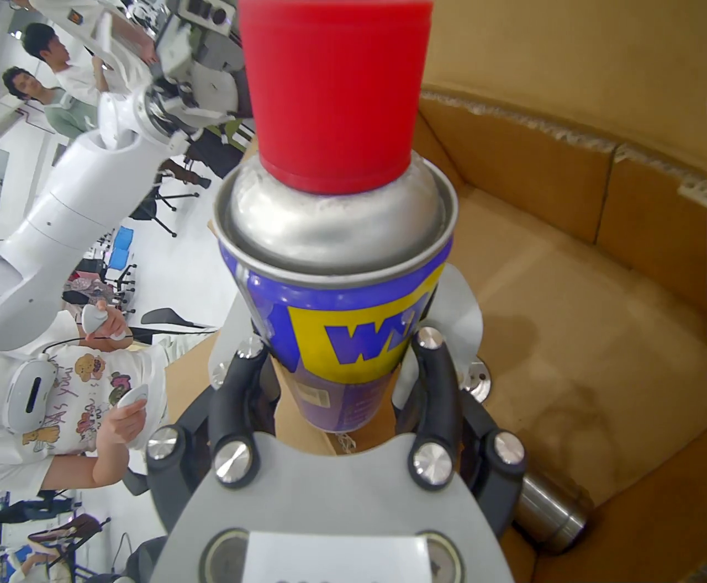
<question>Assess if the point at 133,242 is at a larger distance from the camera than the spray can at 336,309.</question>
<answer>Yes</answer>
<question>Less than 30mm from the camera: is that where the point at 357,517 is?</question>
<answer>No</answer>
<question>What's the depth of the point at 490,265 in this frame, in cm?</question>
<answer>Approx. 27.1cm</answer>
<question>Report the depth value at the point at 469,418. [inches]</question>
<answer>Approx. 3.0in</answer>
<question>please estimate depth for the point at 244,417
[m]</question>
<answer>Approx. 0.071m</answer>
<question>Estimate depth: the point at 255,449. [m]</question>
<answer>Approx. 0.059m</answer>
